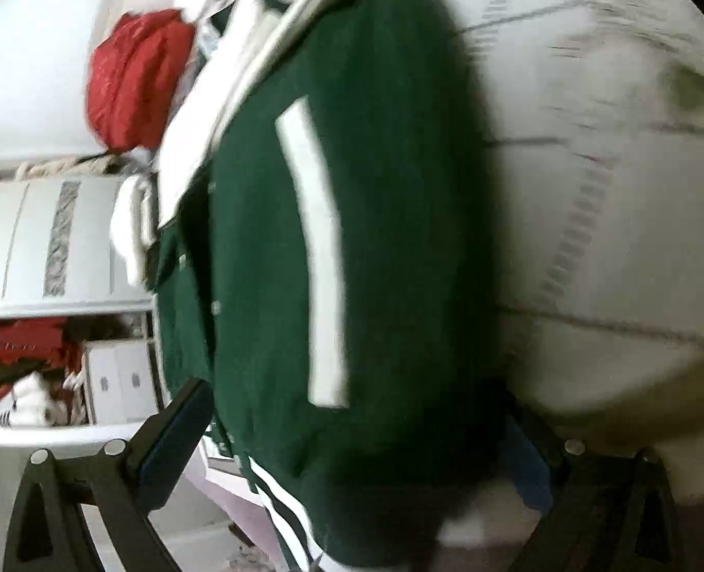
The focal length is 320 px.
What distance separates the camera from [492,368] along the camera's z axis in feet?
0.352

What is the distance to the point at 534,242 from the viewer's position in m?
0.094

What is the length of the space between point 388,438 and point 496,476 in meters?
0.045

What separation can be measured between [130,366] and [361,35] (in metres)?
1.923

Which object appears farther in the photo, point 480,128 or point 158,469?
point 480,128

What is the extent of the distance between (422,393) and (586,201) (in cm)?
8.4

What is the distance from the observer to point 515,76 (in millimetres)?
88

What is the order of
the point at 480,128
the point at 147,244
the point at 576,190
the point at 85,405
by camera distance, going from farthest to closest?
the point at 85,405 → the point at 147,244 → the point at 480,128 → the point at 576,190

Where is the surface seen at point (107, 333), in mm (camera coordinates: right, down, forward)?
(-1485, 295, 1490)

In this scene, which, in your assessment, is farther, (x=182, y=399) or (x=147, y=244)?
(x=147, y=244)

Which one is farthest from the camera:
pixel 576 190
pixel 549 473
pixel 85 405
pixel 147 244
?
pixel 85 405

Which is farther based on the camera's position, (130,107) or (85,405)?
(85,405)

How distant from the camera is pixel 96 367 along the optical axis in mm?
1293

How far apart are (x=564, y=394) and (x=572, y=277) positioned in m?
0.040

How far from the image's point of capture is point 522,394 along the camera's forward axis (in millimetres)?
99

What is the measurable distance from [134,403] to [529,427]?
191.7cm

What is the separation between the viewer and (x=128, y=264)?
2.331 ft

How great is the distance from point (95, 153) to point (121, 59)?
3.855ft

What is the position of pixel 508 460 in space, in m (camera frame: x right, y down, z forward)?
(0.050, 0.055, 0.080)

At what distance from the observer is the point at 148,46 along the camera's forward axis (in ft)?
2.104

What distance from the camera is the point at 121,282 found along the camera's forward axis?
1345mm

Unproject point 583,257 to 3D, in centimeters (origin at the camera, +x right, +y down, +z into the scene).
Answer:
(7.3, -0.9, 8.0)

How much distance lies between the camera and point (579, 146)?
0.250 ft
